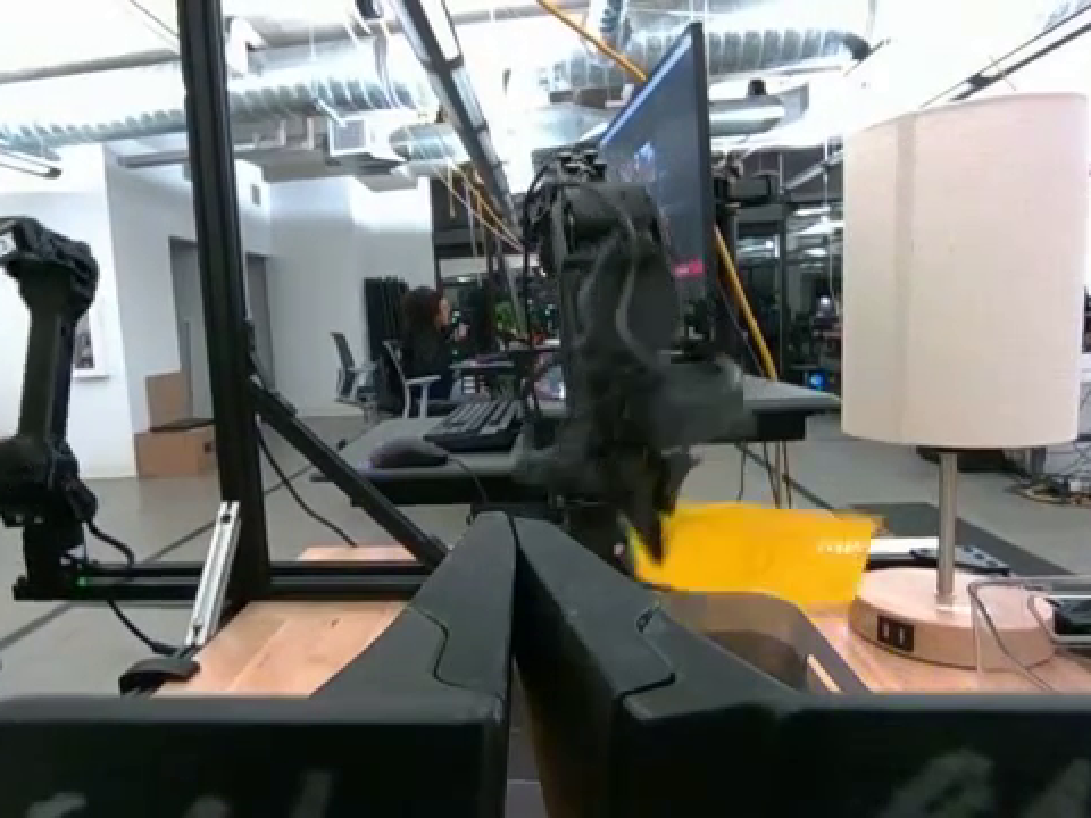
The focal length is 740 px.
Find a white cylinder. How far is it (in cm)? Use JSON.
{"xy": [964, 180], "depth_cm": 50.4}
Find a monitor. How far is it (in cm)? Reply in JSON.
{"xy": [658, 137], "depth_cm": 116.4}
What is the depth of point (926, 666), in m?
0.554
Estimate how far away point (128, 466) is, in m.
5.453
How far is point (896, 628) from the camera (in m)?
0.577
